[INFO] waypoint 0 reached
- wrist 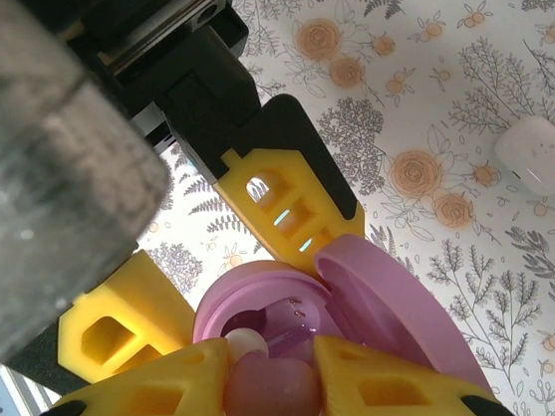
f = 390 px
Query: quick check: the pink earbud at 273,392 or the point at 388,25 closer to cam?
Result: The pink earbud at 273,392.
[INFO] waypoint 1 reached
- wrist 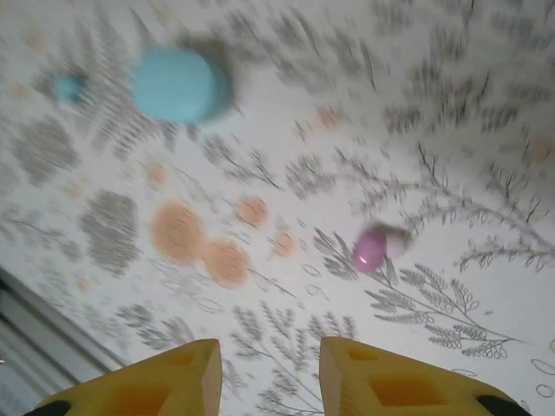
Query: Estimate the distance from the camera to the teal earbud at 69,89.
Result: 10.5in.
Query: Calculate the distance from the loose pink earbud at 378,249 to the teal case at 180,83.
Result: 5.5in.
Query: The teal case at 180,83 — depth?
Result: 8.4in.
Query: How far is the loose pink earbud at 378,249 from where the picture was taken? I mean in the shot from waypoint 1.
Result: 7.7in.
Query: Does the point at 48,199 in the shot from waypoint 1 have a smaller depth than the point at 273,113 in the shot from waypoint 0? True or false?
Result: False.
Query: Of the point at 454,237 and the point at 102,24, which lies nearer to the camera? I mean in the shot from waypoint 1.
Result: The point at 454,237.
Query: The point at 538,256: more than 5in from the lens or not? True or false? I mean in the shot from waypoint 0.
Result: True.
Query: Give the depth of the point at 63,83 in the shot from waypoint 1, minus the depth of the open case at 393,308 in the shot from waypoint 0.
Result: 7.7in.
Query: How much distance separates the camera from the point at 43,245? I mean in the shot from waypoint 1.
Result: 12.2in.
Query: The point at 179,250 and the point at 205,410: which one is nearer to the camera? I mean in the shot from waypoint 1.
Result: The point at 205,410.
